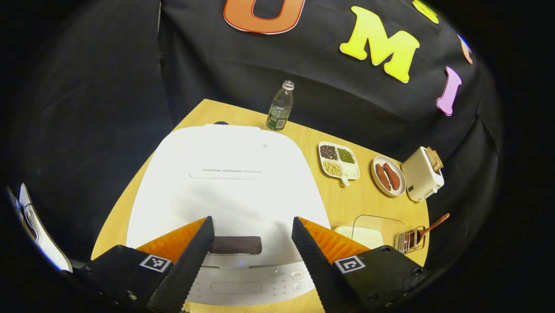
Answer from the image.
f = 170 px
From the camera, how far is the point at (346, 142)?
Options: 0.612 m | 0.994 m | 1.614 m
0.612 m
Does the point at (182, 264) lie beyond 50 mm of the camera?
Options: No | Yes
Yes
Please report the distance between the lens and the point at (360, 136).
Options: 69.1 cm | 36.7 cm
69.1 cm
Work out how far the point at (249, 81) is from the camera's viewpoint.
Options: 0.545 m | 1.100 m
0.545 m
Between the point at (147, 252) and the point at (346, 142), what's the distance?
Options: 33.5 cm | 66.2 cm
66.2 cm
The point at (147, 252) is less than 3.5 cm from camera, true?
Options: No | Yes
No
